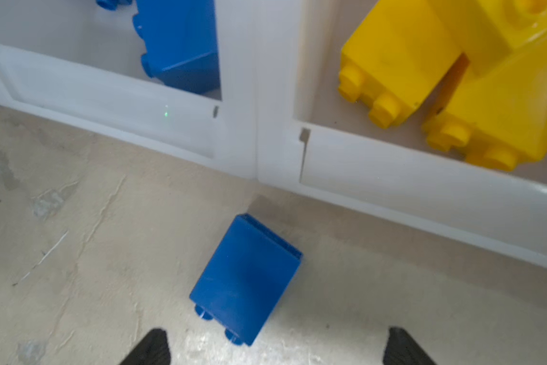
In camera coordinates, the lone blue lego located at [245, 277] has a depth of 0.132 m.
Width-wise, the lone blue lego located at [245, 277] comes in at 0.032 m.
